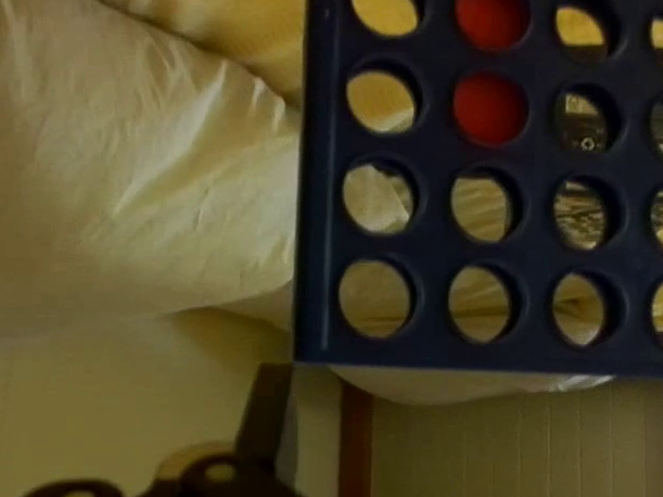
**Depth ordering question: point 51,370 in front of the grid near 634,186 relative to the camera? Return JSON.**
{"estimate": false}

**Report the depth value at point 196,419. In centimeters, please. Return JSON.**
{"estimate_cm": 180.3}

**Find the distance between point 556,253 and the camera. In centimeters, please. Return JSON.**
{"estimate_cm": 25.6}

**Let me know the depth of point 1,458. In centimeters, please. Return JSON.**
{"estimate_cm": 143.9}

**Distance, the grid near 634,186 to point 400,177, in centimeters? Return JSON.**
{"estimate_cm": 7.9}

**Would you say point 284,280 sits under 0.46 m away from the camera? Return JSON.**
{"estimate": false}

